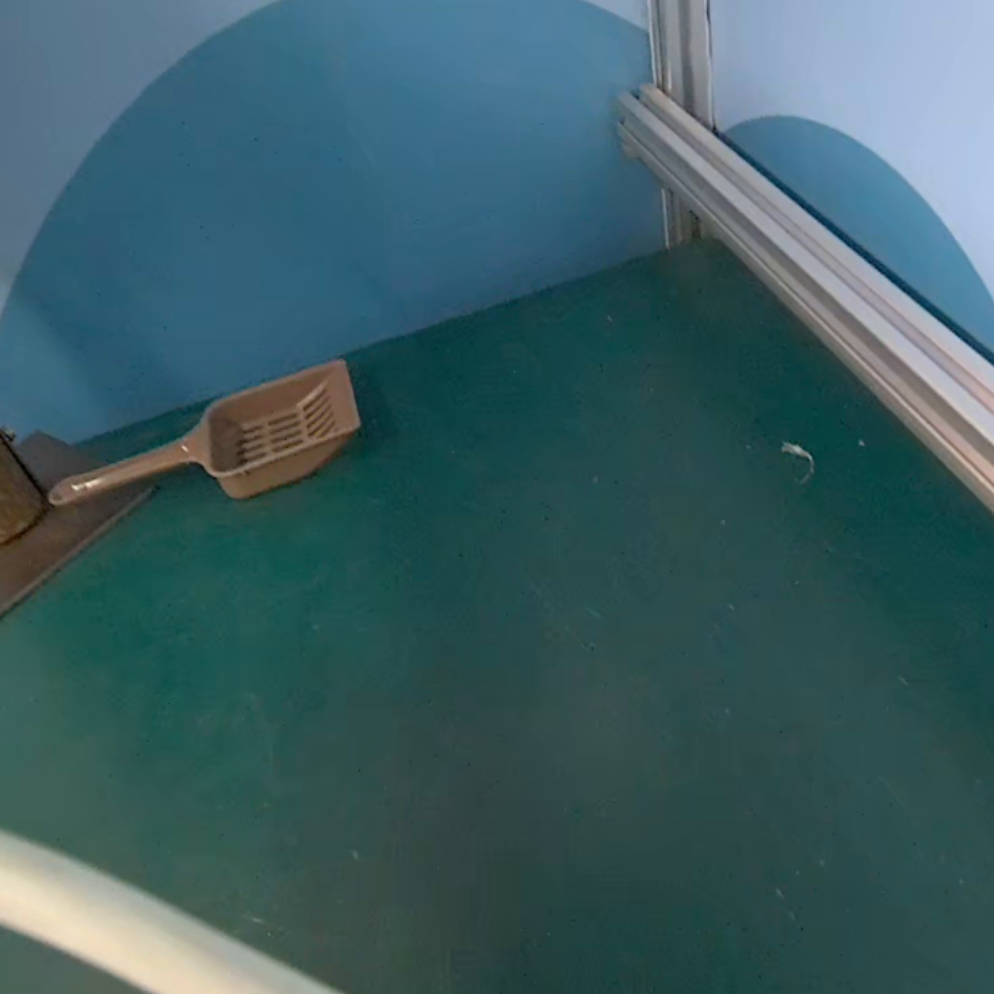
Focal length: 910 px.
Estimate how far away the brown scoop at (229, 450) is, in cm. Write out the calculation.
Physical size ≈ 20.5 cm
Edges: (68, 506), (357, 406)
Size in pixels = √((357 - 68)² + (506 - 406)²) = 306 px
Distance = focal length · physical size / size in pixels = 910 · 20.5 / 306 = 61.0 cm
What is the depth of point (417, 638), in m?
0.484
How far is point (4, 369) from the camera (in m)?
0.645
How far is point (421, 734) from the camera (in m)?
0.440
